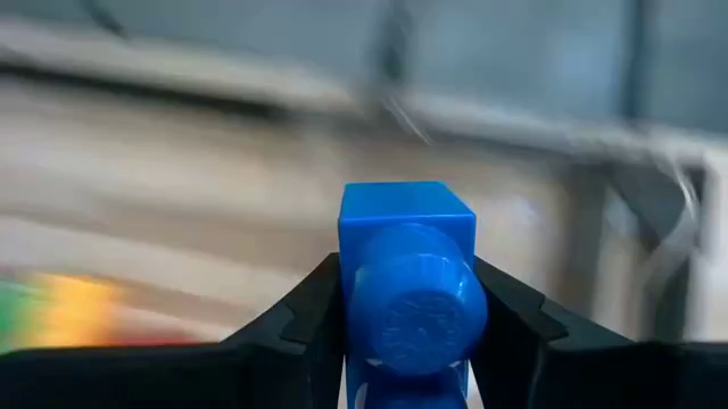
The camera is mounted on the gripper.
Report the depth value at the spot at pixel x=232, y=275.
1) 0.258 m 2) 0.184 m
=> 1
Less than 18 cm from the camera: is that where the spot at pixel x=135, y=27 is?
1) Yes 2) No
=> 2
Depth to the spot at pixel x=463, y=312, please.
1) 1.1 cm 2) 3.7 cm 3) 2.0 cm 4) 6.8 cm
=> 4
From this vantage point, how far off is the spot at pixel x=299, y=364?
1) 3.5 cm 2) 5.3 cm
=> 2
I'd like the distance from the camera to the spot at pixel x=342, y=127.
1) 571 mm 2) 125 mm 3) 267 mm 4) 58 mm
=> 3
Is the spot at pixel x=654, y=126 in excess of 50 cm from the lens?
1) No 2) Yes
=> 1
